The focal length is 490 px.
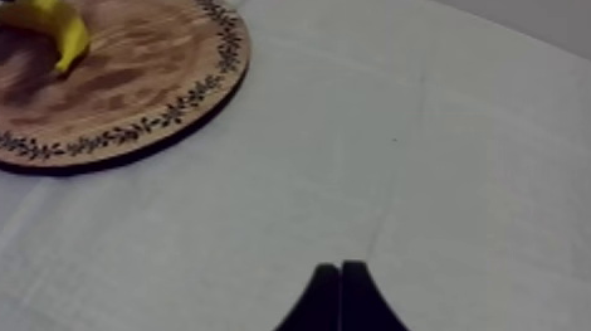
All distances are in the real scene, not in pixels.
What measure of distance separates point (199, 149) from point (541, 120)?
0.33m

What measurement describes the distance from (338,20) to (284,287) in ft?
1.07

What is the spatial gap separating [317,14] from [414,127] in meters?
0.19

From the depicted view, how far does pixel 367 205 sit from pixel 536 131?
0.21 m

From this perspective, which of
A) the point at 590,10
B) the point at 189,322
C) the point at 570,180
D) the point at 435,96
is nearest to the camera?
the point at 189,322

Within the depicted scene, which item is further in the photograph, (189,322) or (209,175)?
(209,175)

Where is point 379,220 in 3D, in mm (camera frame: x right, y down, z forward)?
(58, 38, 334)

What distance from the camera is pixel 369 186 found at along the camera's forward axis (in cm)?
35.4

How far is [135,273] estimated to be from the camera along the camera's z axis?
11.01 inches

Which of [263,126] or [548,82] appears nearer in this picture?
[263,126]

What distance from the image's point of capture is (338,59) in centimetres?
46.2

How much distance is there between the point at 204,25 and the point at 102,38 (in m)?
0.10

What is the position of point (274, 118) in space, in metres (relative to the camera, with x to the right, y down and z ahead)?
(-0.017, -0.037, 0.391)

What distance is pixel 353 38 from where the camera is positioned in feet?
1.62

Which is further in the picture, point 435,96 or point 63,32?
point 435,96

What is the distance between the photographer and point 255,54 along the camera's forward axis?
1.472ft

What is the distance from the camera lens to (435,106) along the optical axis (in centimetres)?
43.1

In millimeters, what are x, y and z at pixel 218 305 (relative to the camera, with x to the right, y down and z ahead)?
(-46, 81, 275)

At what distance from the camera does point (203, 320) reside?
0.873ft

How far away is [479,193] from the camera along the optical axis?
365 mm

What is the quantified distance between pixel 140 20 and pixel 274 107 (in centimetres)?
17.9

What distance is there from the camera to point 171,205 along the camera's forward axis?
320mm

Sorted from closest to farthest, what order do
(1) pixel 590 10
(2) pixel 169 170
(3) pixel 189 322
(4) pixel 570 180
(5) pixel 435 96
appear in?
(3) pixel 189 322 < (2) pixel 169 170 < (4) pixel 570 180 < (5) pixel 435 96 < (1) pixel 590 10
